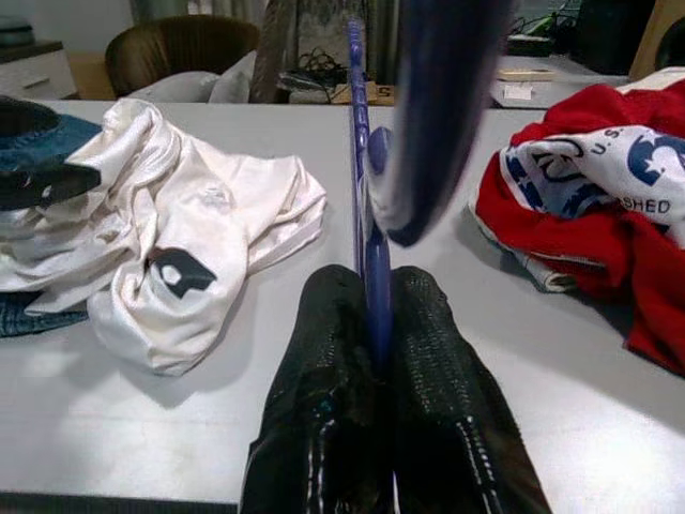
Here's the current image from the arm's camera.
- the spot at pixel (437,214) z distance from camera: 67 millimeters
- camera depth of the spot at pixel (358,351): 66 millimeters
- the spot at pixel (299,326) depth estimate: 73 millimeters
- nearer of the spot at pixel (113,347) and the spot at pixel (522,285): The spot at pixel (113,347)
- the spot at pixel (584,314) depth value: 296 millimeters
